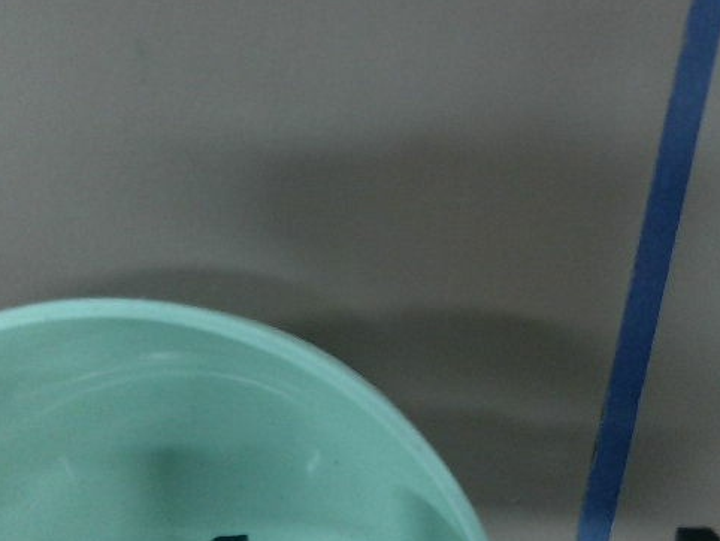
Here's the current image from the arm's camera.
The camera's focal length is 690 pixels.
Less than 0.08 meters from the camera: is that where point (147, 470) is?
No
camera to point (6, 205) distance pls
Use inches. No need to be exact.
About 8 inches from the camera.
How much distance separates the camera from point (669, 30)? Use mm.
Estimated at 178 millimeters.
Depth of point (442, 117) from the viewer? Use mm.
I'd estimate 184 millimeters.
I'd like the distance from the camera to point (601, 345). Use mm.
Maybe 186 millimeters.
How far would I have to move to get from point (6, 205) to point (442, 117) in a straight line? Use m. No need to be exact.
I'd say 0.12 meters.
